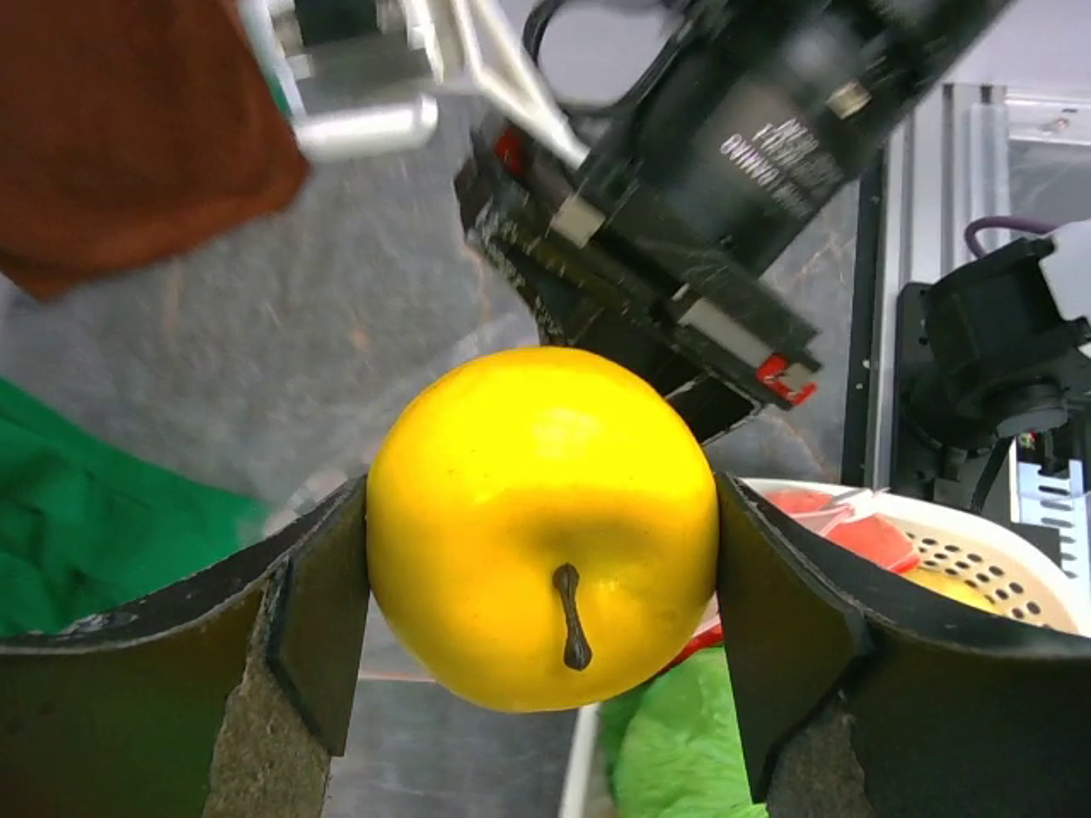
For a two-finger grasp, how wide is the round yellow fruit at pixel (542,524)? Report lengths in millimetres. 68 millimetres
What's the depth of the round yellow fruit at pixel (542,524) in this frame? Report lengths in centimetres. 11.9 centimetres
